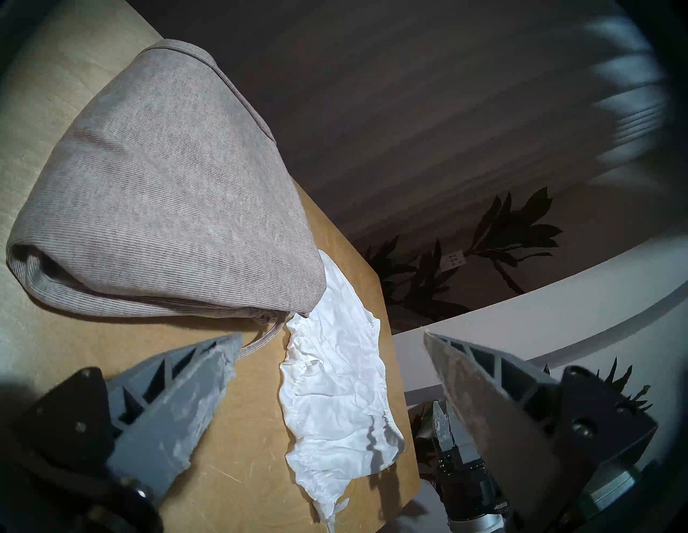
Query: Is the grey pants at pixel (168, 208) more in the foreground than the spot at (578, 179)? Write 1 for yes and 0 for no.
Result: 1
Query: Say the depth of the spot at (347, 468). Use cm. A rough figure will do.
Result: 31 centimetres
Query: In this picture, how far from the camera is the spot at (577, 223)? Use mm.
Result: 1228 millimetres
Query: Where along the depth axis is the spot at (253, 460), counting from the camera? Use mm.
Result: 210 millimetres
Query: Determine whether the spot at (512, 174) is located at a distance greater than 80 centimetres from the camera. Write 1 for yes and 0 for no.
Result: 1
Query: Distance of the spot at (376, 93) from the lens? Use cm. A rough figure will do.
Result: 86 centimetres
